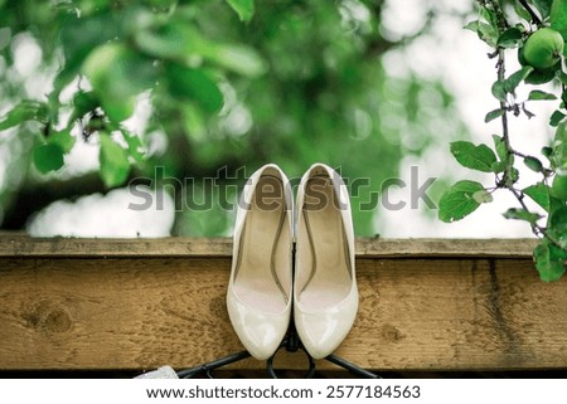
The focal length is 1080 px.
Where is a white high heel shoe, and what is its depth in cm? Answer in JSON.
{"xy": [262, 262], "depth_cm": 144.3}
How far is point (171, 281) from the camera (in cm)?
139.4
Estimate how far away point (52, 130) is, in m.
1.47
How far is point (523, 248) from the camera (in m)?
1.39
